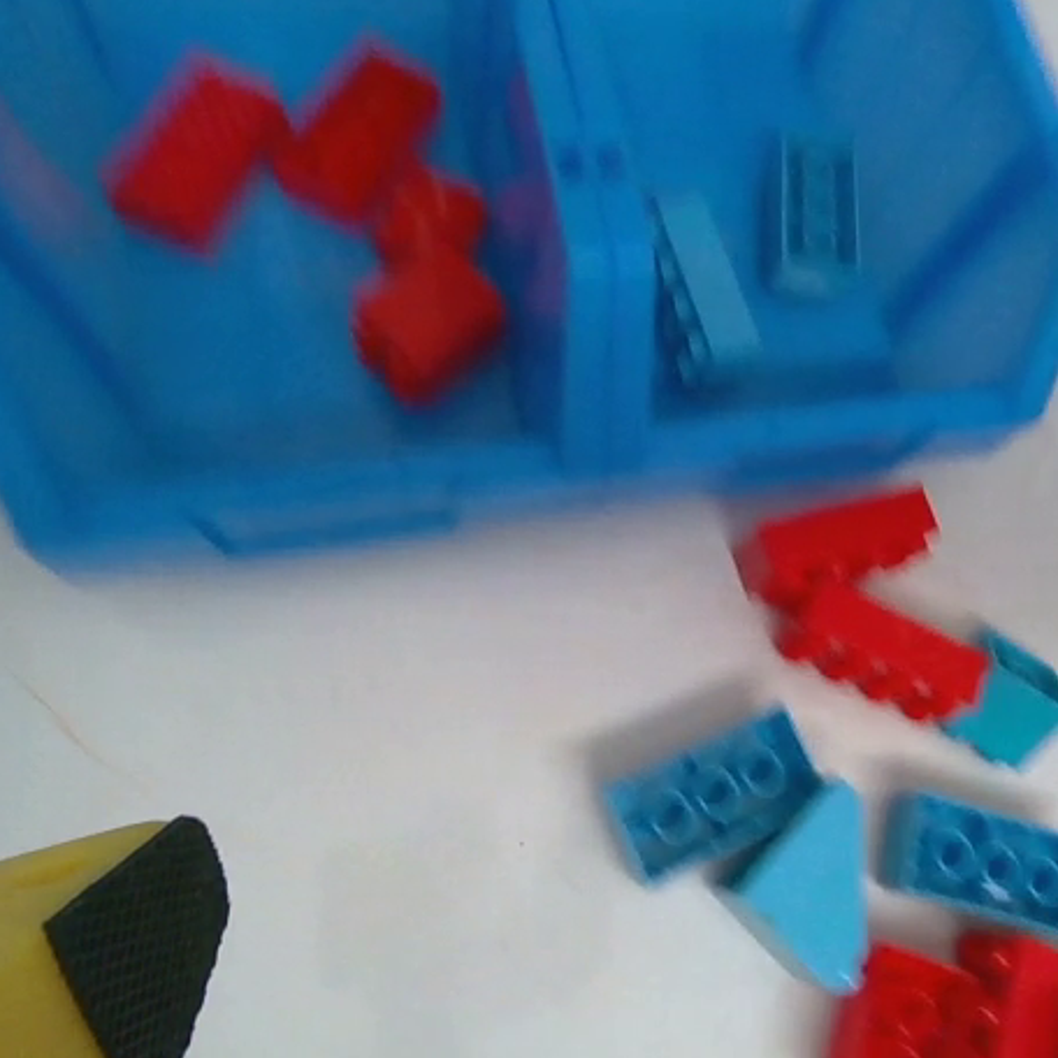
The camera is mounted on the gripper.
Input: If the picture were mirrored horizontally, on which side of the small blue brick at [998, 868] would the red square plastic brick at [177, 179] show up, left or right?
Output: Right
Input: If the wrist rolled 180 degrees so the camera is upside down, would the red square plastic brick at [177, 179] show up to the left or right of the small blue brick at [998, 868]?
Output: Right
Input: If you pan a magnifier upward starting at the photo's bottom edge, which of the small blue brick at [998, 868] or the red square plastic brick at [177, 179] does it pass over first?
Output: The small blue brick
